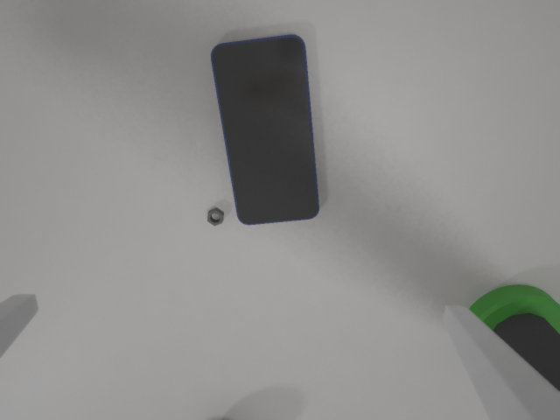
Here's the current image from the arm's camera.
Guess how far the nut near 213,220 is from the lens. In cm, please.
Approximately 34.5cm.
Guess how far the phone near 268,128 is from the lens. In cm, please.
Approximately 31.0cm.
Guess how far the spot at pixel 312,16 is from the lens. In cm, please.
Approximately 28.7cm.
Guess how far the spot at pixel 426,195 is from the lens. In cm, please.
Approximately 33.6cm.
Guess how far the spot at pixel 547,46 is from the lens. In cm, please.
Approximately 29.1cm.
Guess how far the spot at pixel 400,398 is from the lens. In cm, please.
Approximately 41.9cm.
